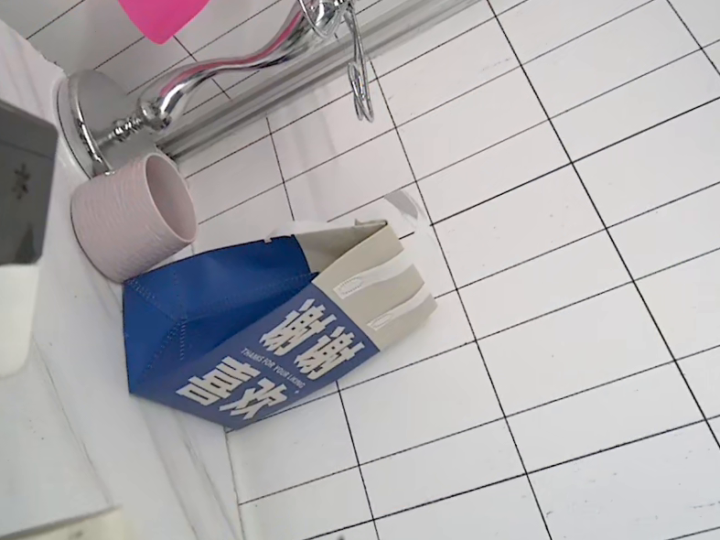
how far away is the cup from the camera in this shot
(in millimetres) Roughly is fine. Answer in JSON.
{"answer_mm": 571}
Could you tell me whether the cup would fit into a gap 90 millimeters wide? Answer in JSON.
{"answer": false}
